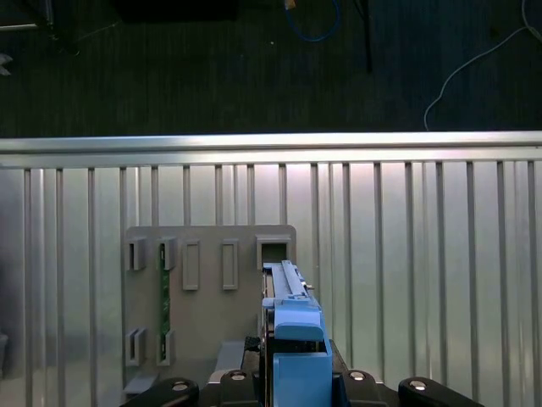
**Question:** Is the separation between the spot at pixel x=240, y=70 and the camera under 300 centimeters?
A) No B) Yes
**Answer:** B)

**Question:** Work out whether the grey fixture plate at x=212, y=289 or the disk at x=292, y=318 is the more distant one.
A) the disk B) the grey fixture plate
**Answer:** B)

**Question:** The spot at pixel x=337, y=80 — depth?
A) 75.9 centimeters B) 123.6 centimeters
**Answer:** B)

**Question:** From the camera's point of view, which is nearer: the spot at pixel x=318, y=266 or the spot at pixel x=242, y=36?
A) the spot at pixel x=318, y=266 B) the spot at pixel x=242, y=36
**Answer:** A)

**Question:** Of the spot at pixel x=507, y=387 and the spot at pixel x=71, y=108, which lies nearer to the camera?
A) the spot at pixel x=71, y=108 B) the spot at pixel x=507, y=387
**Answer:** B)

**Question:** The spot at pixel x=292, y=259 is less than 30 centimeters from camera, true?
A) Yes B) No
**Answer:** B)

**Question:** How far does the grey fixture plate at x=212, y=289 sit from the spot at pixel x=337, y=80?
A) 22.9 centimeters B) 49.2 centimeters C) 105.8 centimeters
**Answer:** C)

